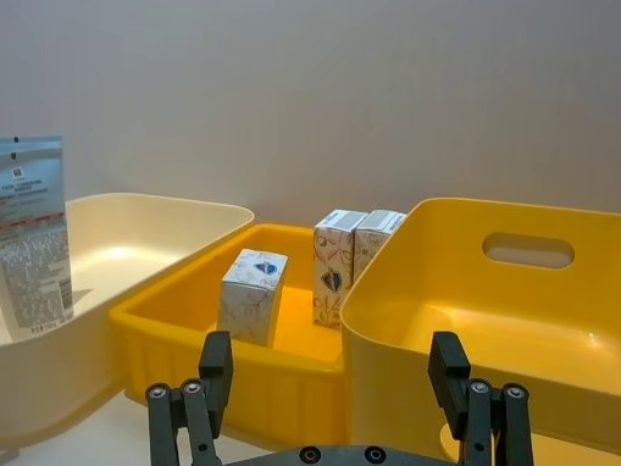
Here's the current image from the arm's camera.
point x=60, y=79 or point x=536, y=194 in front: point x=536, y=194
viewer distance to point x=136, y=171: 24.6 inches
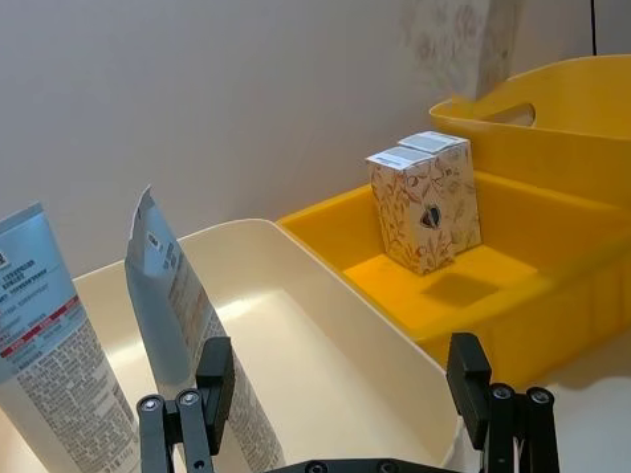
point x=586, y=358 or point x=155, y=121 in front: point x=586, y=358
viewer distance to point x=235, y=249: 18.7 inches
